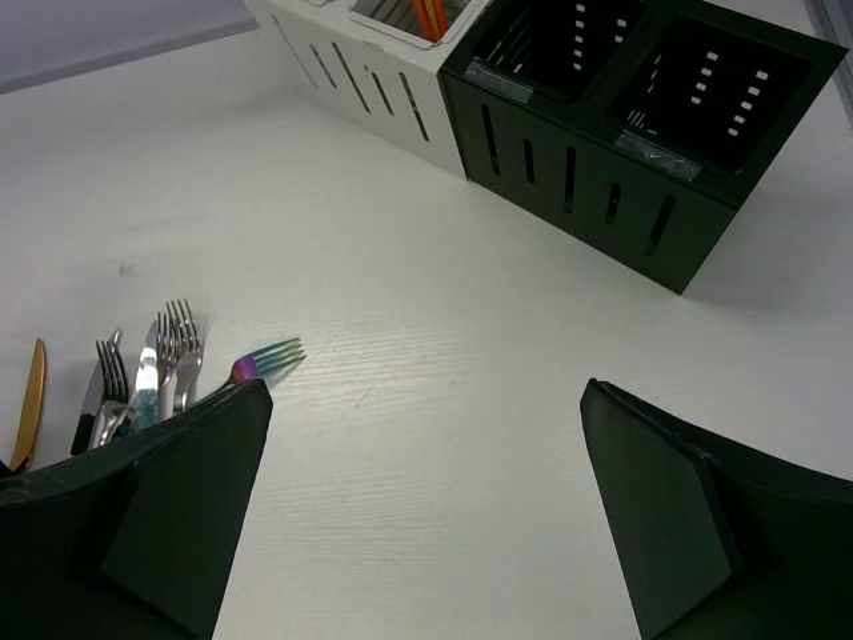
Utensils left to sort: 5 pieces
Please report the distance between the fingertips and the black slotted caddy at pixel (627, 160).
roughly 19.8 cm
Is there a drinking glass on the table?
No, there is no drinking glass on the table.
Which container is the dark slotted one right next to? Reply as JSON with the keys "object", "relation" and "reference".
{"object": "dark slotted container", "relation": "next to", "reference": "white slotted container"}
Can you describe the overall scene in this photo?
A pale tabletop is seen from above, with two dark gripper fingers reaching in from the bottom corners. Several pieces of cutlery lie on the left, and slotted containers stand toward the top.
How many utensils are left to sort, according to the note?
There are 5 pieces left to sort.
